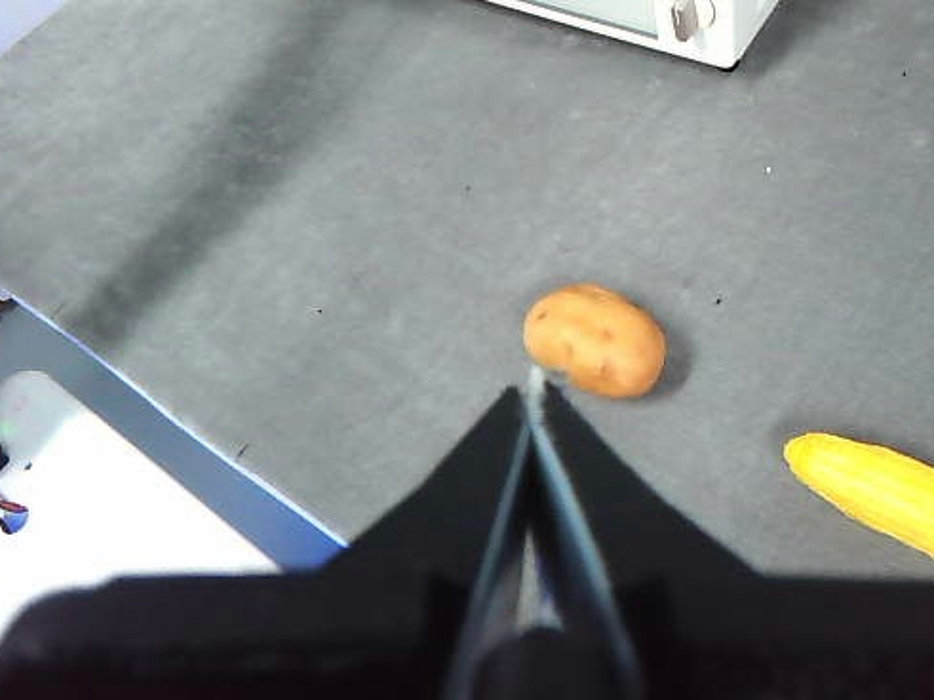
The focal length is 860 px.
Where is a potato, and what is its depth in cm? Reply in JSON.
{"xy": [584, 330], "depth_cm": 50.9}
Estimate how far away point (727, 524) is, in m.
0.484
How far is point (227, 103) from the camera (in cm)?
76.7
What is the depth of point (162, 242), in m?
0.686
